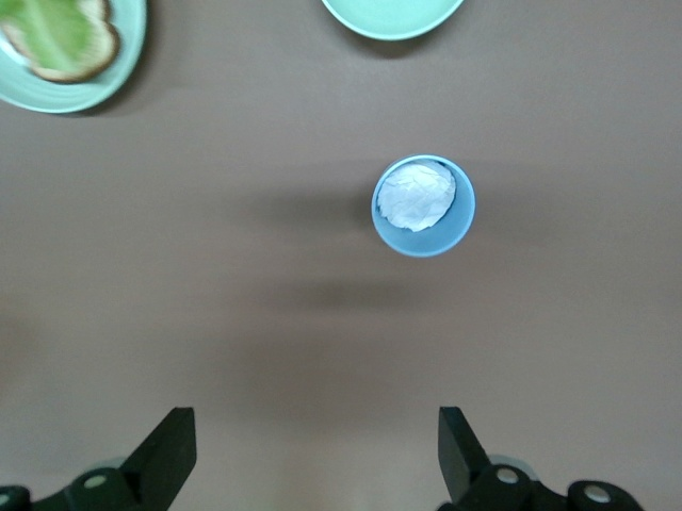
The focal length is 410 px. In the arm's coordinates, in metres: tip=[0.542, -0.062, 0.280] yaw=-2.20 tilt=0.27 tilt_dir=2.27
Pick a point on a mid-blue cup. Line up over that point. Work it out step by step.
Mid-blue cup: pixel (439, 238)
Going straight down, the gripper lands at: (351, 226)
Offset right in the image: about 0.079 m
Offset up in the image: about 0.008 m (measured in the arm's xy plane; from this camera angle, the point appears below the landing spot)
Image right, in the arm's axes = (cos(yaw), sin(yaw)) = (cos(-2.20), sin(-2.20)) = (-0.589, -0.808)
Image up, in the arm's axes = (-sin(yaw), cos(yaw)) = (0.808, -0.589)
Move = offset right * image right + offset up * image up = 0.079 * (-0.589, -0.808) + 0.008 * (0.808, -0.589) = (-0.040, -0.069) m
Target = tip + move = (0.542, -0.062) + (-0.040, -0.069) = (0.502, -0.131) m
Length of the move = sqrt((-0.040)^2 + (-0.069)^2) = 0.080 m
Lined up before moving (within 0.02 m)? 0.080 >= 0.02, so no
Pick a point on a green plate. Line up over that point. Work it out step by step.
Green plate: pixel (22, 89)
Going straight down, the gripper lands at: (351, 226)
Offset right in the image: about -0.313 m
Offset up in the image: about 0.139 m
Image right, in the arm's axes = (cos(yaw), sin(yaw)) = (cos(-2.20), sin(-2.20)) = (-0.589, -0.808)
Image up, in the arm's axes = (-sin(yaw), cos(yaw)) = (0.808, -0.589)
Move = offset right * image right + offset up * image up = -0.313 * (-0.589, -0.808) + 0.139 * (0.808, -0.589) = (0.297, 0.171) m
Target = tip + move = (0.542, -0.062) + (0.297, 0.171) = (0.839, 0.109) m
Length of the move = sqrt(0.297^2 + 0.171^2) = 0.343 m
Lined up before moving (within 0.02 m)? 0.343 >= 0.02, so no
